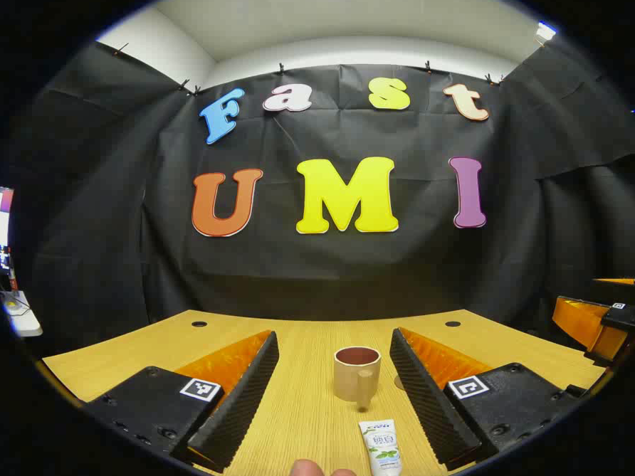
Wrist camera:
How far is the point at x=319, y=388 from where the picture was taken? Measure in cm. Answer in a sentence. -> Looking through the camera, the point at x=319, y=388 is about 30.6 centimeters away.
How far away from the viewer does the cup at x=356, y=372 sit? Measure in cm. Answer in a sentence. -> Measured from the camera, the cup at x=356, y=372 is 25.7 centimeters away.
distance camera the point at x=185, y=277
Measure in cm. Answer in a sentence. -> The estimated depth of the point at x=185, y=277 from the camera is 76.3 centimeters.
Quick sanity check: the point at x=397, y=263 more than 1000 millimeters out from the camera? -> No
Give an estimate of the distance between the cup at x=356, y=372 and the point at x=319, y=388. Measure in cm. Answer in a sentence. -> The Euclidean distance from the cup at x=356, y=372 to the point at x=319, y=388 measures 10.7 centimeters.
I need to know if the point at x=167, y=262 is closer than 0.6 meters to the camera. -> No
